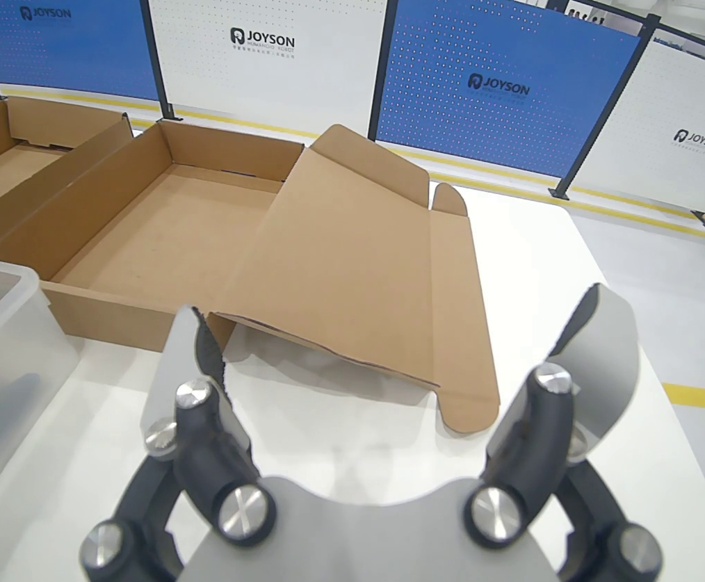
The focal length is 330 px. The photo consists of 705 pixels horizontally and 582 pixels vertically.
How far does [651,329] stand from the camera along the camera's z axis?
1.50 m

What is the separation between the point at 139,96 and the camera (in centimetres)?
236.7

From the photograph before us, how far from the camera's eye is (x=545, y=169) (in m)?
2.33

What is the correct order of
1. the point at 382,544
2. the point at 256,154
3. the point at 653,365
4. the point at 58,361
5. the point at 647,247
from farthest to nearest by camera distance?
the point at 647,247 > the point at 653,365 > the point at 256,154 > the point at 58,361 > the point at 382,544

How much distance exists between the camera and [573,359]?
0.08 m

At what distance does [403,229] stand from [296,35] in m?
2.17

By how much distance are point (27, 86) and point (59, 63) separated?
416 mm

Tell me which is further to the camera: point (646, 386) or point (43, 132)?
point (43, 132)

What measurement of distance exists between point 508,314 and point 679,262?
2490mm

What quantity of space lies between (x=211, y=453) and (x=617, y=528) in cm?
8.7

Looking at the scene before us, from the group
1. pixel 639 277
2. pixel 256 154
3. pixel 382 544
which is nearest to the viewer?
pixel 382 544

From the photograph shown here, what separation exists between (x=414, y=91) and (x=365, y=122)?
38.6 centimetres

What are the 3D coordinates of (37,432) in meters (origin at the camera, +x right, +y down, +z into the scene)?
(-0.242, 0.109, 0.251)

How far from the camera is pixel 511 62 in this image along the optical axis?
1891 millimetres

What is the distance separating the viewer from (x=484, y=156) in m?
2.35

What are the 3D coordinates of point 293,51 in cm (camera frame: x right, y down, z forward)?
(-37.3, -150.2, 204.8)

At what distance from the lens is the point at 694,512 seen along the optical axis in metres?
0.25

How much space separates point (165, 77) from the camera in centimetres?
226.1

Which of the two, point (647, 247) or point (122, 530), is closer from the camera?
point (122, 530)

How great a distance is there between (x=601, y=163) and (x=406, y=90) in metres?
1.48

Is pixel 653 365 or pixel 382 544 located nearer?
pixel 382 544

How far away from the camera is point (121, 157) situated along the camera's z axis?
1.369 feet

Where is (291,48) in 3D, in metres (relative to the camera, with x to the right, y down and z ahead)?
(-0.381, -1.513, 2.039)
